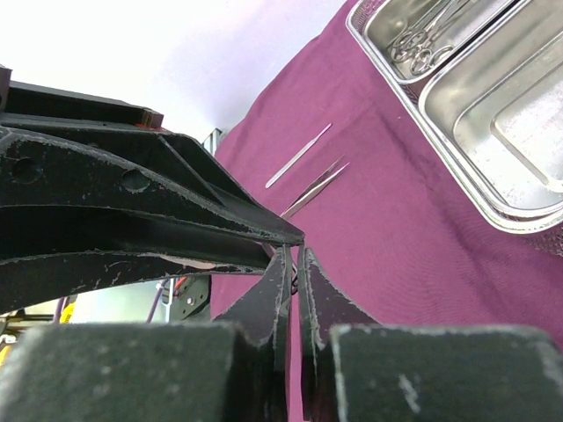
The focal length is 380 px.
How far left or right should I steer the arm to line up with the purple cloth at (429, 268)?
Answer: Right 10.1 cm.
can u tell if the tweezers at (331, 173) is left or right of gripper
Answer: Right.
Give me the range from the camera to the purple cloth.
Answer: Approx. 29.0 cm.
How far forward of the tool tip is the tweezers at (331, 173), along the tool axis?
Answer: Approx. 22.5 cm.
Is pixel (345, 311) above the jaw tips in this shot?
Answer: No.
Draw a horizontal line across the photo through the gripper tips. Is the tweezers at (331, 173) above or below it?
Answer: Above.
